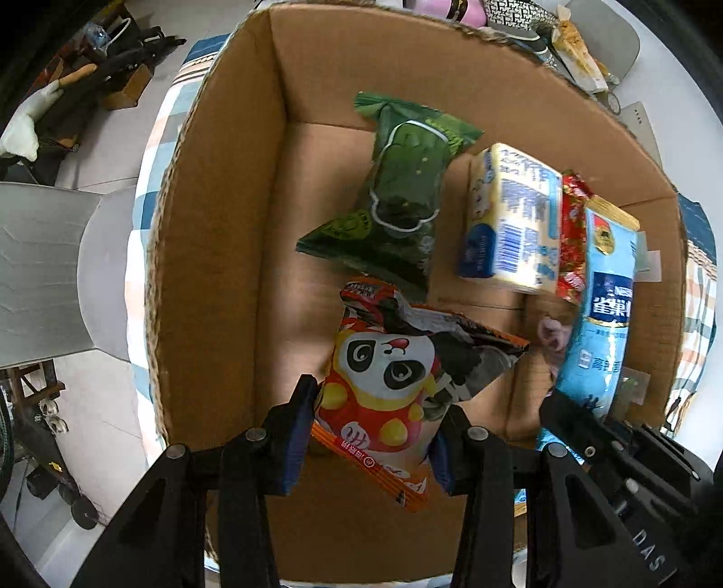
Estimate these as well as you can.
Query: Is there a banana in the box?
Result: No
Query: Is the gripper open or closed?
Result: Partly open, around a packet
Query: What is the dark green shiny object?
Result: A sealed packet
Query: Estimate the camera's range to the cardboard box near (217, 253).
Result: roughly 101 millimeters
